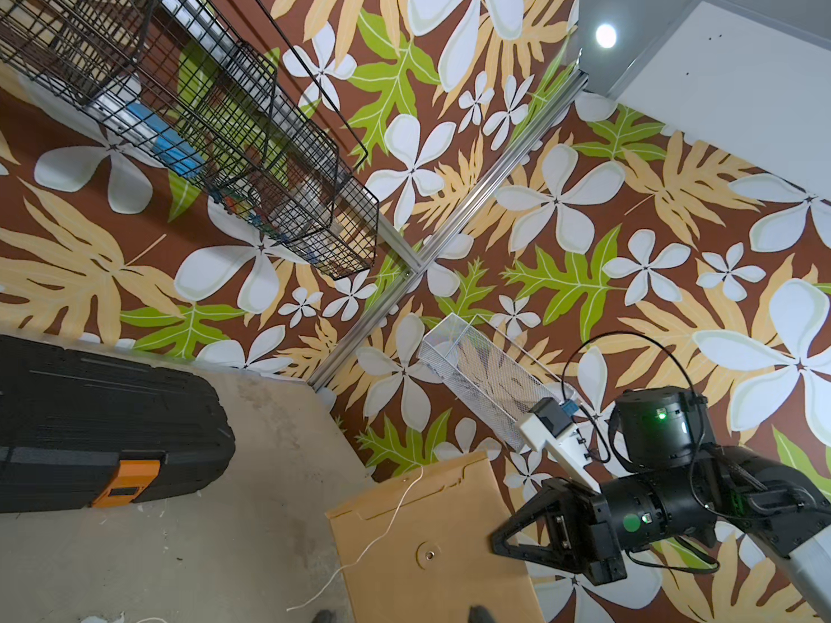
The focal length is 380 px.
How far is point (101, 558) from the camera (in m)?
0.323
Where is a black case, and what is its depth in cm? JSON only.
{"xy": [33, 416], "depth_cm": 29.7}
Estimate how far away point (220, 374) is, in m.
0.650
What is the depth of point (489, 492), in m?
0.375
